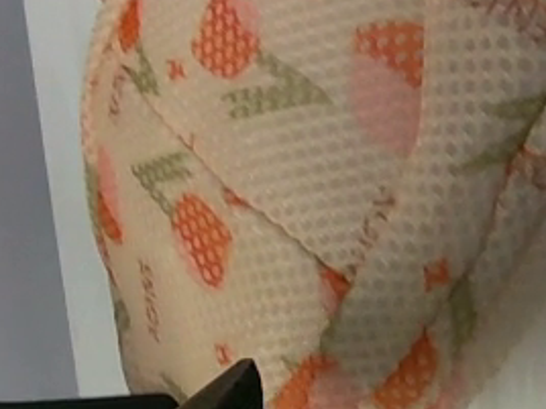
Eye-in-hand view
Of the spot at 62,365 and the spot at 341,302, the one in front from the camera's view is the spot at 341,302.
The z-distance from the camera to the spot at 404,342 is 150 mm.
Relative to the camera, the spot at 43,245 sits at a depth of 455 mm.
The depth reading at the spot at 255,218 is 162 mm.
